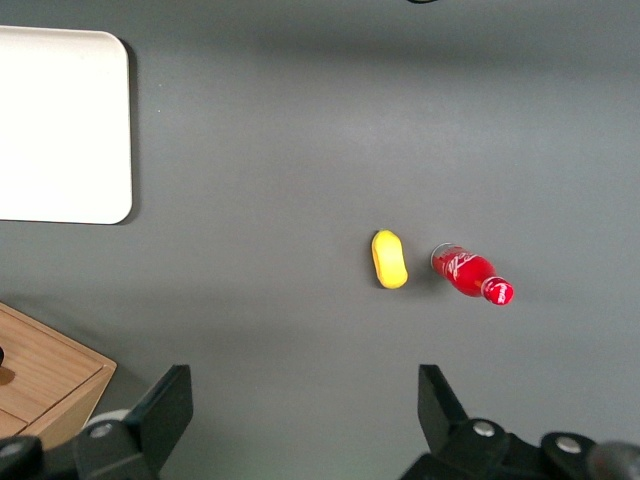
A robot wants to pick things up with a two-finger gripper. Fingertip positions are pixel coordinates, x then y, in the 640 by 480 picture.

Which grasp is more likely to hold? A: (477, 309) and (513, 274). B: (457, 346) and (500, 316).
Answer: A

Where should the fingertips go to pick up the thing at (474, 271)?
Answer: [[477, 304], [504, 270]]

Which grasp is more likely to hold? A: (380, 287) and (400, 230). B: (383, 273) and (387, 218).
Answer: A

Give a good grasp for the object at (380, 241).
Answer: [[367, 262], [406, 254]]

